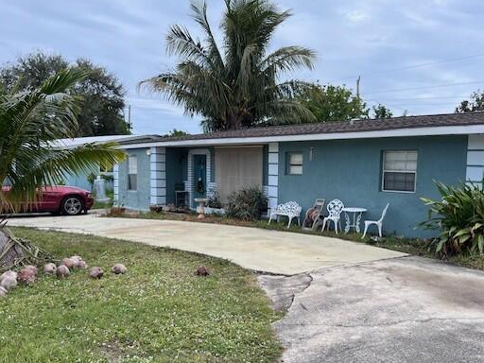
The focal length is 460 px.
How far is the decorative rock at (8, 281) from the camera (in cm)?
535.5
